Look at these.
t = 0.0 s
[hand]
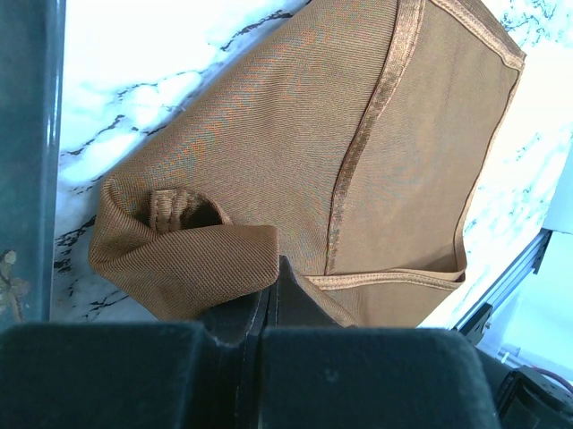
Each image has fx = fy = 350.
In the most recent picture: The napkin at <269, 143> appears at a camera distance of 0.129 meters.
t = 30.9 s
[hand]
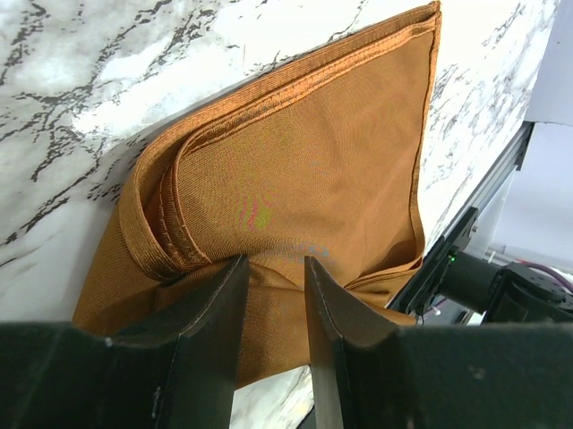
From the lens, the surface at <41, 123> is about 0.081 meters away.
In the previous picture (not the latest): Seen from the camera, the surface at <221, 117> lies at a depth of 0.110 meters.
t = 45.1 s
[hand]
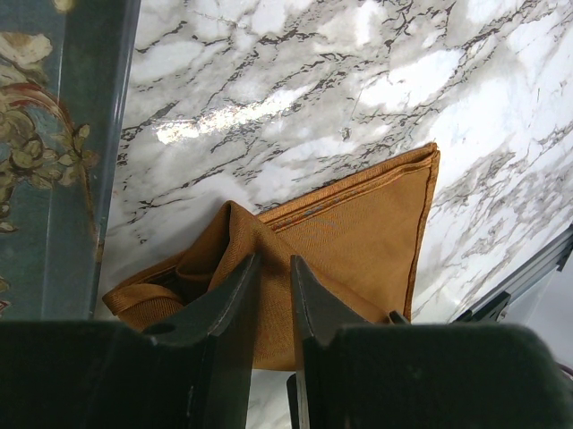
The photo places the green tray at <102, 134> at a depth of 0.088 meters.
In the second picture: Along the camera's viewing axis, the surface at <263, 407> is 0.229 meters out.
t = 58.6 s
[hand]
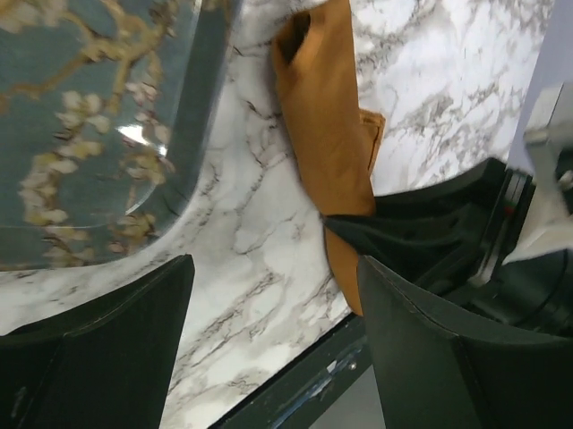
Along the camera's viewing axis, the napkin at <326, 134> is 0.207 meters out.
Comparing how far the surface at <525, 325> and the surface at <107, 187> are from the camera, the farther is the surface at <525, 325>.
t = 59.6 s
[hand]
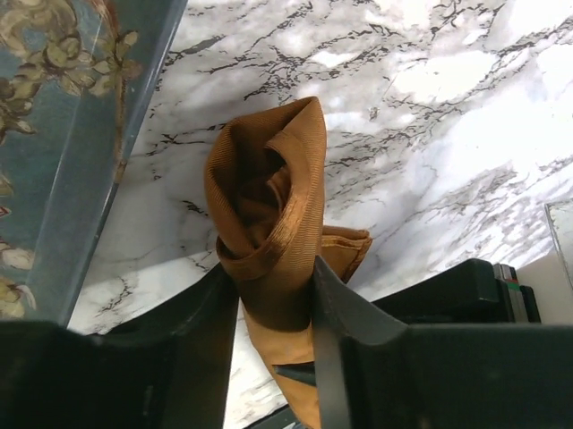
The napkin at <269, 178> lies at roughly 0.117 meters from the camera.
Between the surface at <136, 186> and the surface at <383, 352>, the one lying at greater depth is the surface at <136, 186>.
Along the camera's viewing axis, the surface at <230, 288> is 0.124 meters out.
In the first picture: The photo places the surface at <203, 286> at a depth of 0.092 meters.
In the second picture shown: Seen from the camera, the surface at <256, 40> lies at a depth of 0.116 meters.
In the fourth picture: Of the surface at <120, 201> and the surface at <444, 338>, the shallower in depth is the surface at <444, 338>.
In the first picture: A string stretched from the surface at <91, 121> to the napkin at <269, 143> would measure 0.059 meters.
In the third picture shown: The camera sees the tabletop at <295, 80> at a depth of 0.135 meters.
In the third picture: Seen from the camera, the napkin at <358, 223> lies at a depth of 0.200 meters.
